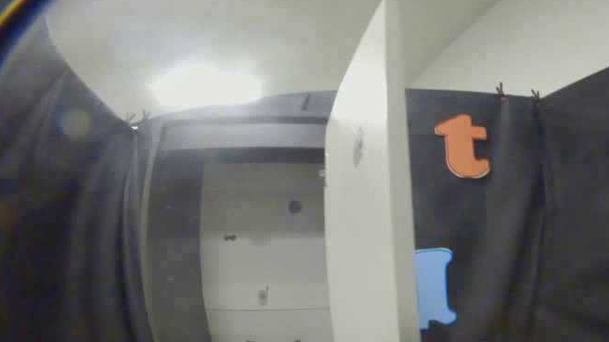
Give an estimate of the distance between the surface at <569, 247> and the surface at <292, 216>.
90.1 cm

Is the surface at <326, 16> nearer to the camera than the surface at <445, 130>, or the other way round?
The surface at <445, 130>

Is the surface at <569, 247> less than 37 cm from the camera? Yes or no?
No

What's the range from the camera to the surface at <325, 272>?
78.3 cm

What's the camera's distance to the surface at <432, 279>?
87.5 cm

What is the depth value of the surface at <292, 216>?
84.4 cm

